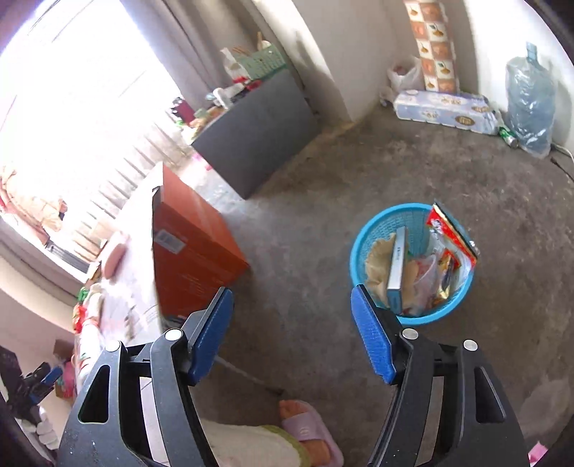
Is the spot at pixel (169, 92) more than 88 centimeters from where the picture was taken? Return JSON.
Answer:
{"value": true}
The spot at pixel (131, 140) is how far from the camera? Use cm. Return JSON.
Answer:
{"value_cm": 153.0}
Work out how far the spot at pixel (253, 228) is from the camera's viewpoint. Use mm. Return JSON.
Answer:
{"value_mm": 938}
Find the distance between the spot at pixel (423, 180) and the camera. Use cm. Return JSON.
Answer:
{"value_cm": 67.0}
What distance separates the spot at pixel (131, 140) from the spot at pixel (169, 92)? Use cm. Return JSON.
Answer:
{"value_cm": 57.8}
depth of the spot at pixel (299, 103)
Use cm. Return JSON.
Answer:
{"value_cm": 90.5}
